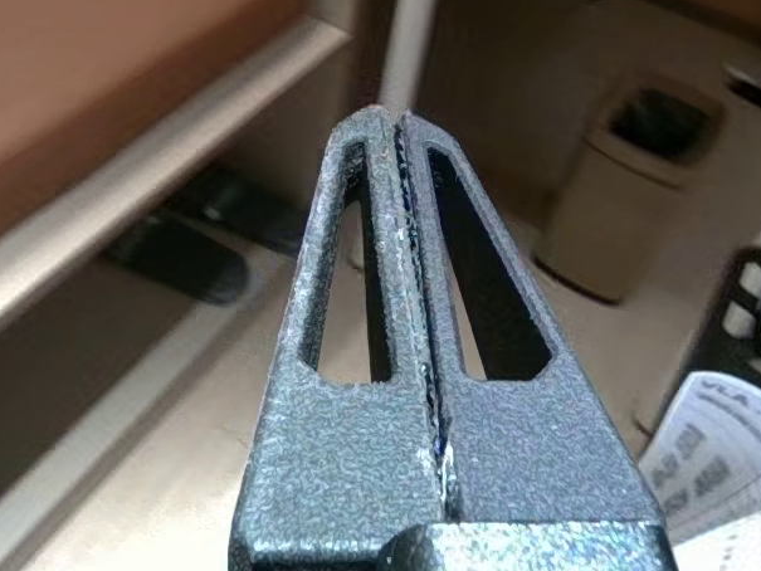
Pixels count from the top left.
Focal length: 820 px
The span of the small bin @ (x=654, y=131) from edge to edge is 14 centimetres.
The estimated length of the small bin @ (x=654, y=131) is 34 centimetres.
